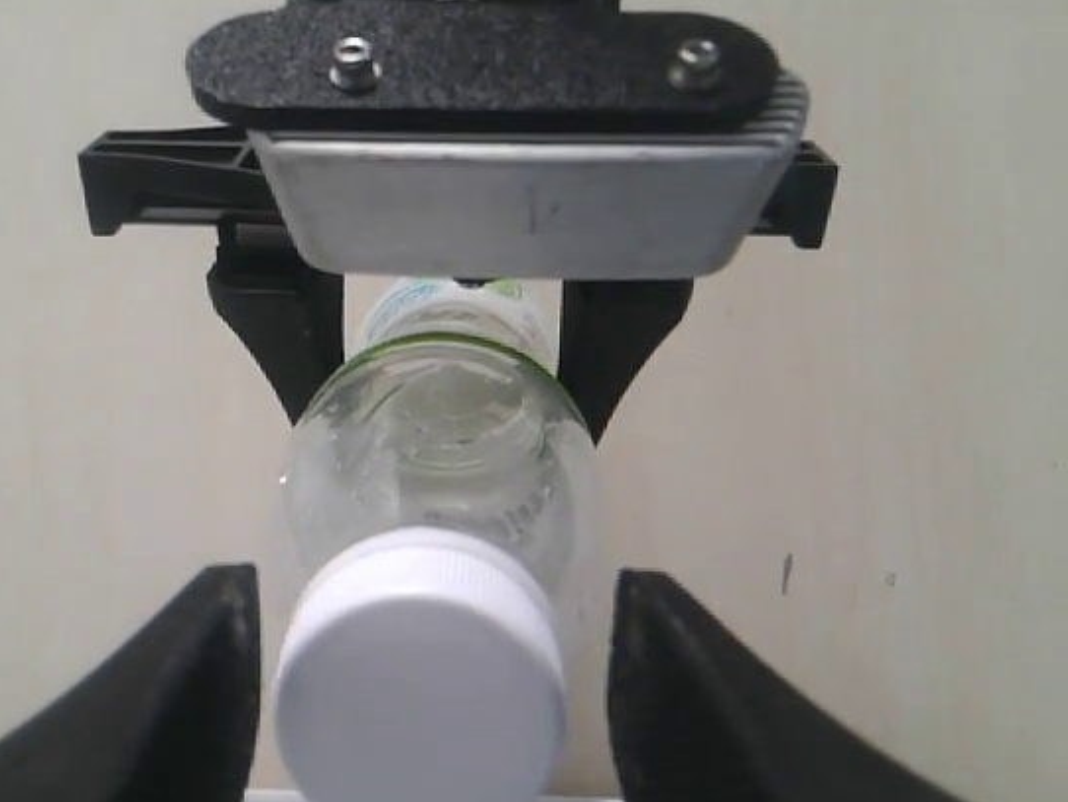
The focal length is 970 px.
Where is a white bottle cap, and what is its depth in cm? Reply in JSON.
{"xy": [422, 670], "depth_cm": 11.7}
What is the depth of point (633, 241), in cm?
13.3
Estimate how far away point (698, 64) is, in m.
0.125
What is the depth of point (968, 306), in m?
0.339
